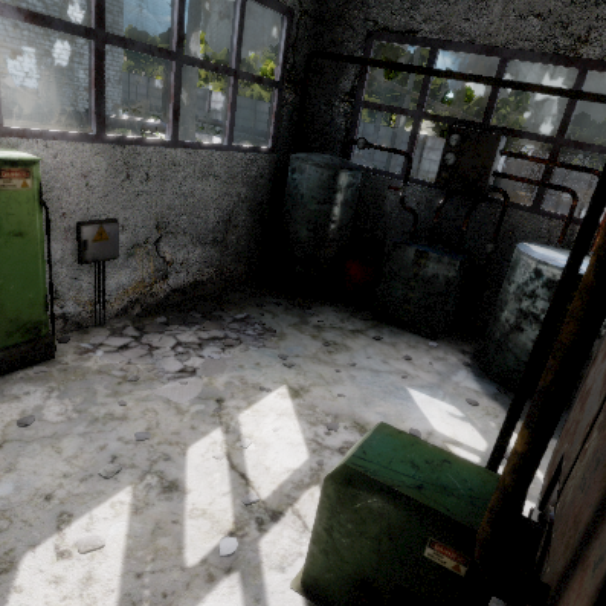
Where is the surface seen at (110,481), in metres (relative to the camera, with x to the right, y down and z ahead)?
(-1.81, 1.71, 4.65)

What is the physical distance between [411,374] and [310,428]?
2469 mm

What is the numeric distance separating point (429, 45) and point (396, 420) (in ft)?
22.7

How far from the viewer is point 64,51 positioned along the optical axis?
30.4 m

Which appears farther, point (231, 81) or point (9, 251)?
point (231, 81)

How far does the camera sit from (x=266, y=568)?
13.0 ft

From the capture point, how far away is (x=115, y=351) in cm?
693

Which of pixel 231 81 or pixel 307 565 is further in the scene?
pixel 231 81

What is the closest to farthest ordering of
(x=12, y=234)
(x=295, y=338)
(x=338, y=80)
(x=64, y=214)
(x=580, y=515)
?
1. (x=580, y=515)
2. (x=12, y=234)
3. (x=64, y=214)
4. (x=295, y=338)
5. (x=338, y=80)

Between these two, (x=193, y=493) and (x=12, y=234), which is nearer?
(x=193, y=493)

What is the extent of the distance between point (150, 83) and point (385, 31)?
52.7m

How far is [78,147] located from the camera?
21.5 ft

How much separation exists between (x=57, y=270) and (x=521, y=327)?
267 inches

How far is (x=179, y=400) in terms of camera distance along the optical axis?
6.05 meters

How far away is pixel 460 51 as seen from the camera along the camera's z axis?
8.87m

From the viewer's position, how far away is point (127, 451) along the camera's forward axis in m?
5.08

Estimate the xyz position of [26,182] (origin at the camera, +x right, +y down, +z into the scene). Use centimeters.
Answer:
(-297, -128, 563)

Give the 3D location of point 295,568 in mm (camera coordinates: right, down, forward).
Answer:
(-57, 2260, 3994)

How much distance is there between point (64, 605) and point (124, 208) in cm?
535

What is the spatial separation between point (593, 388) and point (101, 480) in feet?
14.2

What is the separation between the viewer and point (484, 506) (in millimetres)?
3138

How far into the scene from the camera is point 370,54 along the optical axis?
9739 mm

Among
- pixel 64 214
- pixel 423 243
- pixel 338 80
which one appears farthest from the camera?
pixel 338 80
